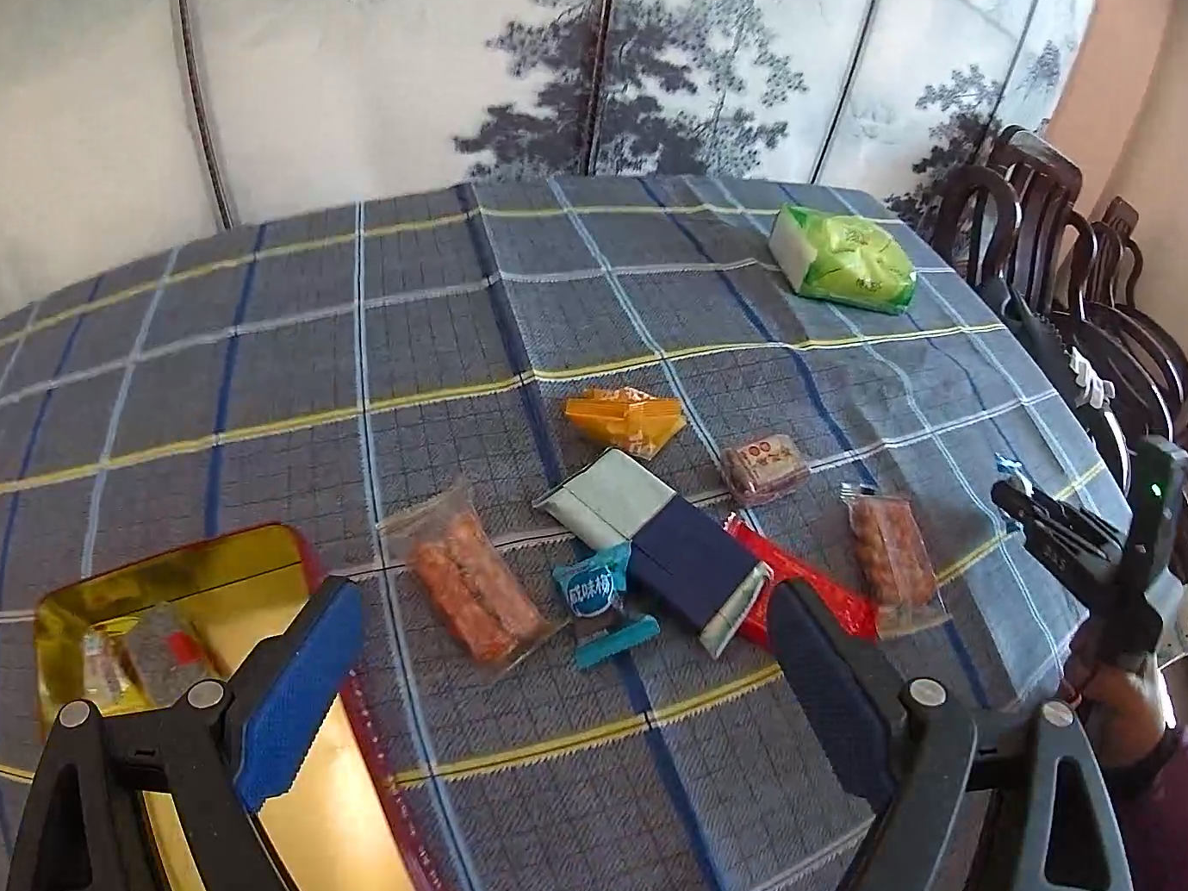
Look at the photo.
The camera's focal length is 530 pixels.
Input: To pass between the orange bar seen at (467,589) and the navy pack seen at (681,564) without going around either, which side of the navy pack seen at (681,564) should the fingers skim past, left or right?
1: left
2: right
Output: 1: left
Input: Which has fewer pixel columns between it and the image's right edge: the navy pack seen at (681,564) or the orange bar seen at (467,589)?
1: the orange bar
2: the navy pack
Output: 2: the navy pack
